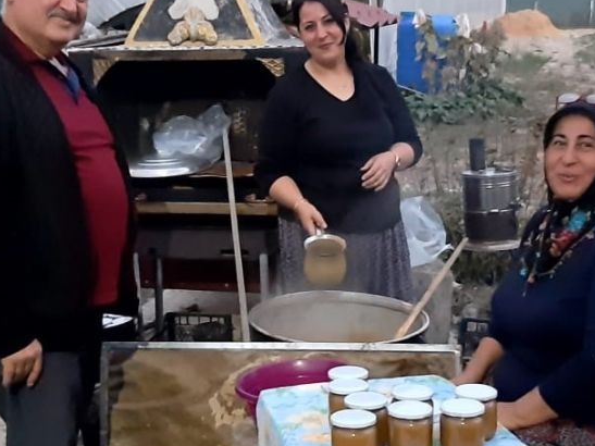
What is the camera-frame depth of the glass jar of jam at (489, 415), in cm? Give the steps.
Edge pixels: (459, 384), (494, 436)
Real span parallel to the image plane ≈ 13.1 cm
Span in the image = sqrt((494 - 459)^2 + (436 - 384)^2) = 63 px
Focal length ≈ 1040 px
Distance = focal length * real span / span in the image = 1040 * 13.1 / 63 = 216.3 cm
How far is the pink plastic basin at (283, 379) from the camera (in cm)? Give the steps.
Edge pixels: (245, 411), (344, 363)
Real span parallel to the image plane ≈ 29.8 cm
Span in the image = sqrt((344 - 245)^2 + (411 - 363)^2) = 110 px
Distance = focal length * real span / span in the image = 1040 * 29.8 / 110 = 281.7 cm
